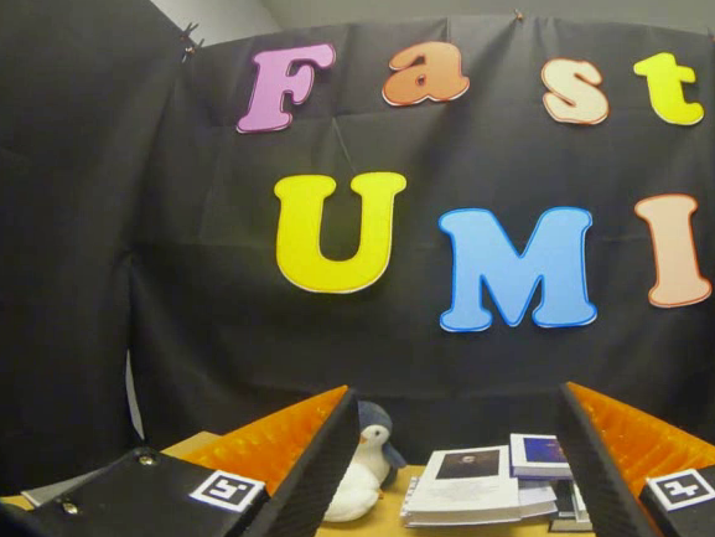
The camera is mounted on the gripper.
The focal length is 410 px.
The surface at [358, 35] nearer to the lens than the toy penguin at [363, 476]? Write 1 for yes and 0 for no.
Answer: 0
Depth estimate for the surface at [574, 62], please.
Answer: about 86.5 cm
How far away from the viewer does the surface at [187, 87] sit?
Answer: about 120.9 cm
